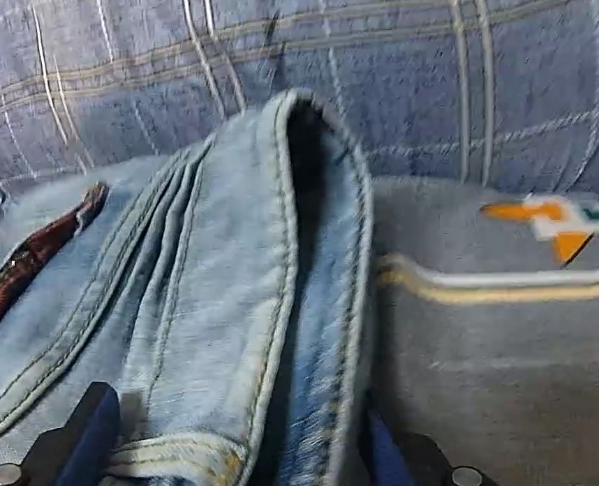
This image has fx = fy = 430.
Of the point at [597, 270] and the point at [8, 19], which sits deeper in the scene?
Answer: The point at [8, 19]
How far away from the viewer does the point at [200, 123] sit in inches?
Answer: Around 9.9 in
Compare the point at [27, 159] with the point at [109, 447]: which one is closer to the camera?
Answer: The point at [109, 447]
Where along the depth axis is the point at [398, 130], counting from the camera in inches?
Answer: Around 8.8 in
